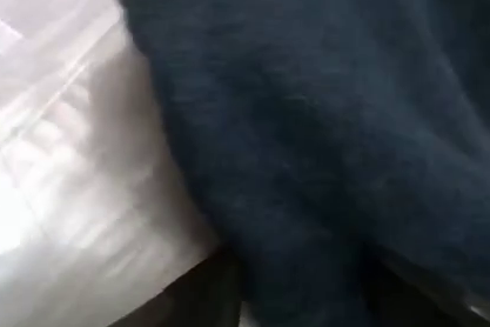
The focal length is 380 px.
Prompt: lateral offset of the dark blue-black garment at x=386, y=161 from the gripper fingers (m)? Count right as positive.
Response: 0.023

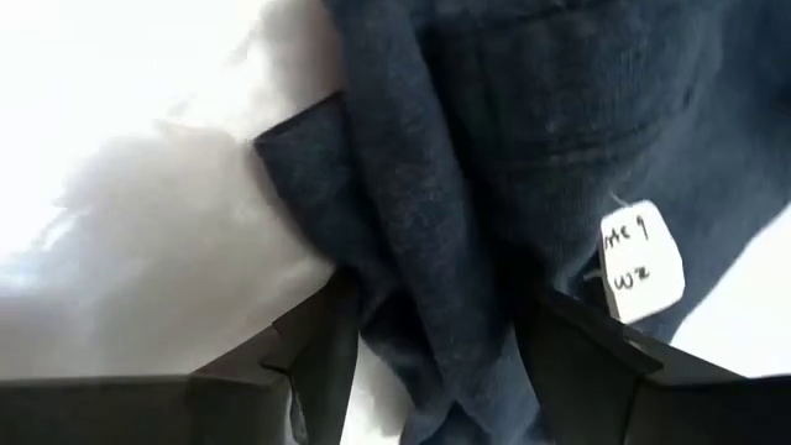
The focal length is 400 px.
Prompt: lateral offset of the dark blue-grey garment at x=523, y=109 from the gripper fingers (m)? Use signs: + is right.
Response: 0.019

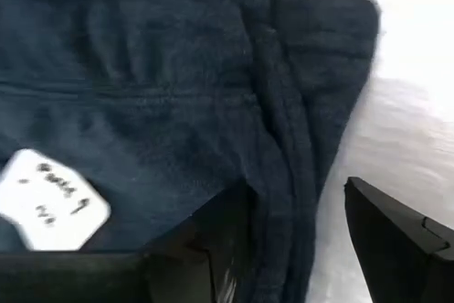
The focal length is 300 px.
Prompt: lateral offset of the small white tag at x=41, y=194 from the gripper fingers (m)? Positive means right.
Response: -0.111

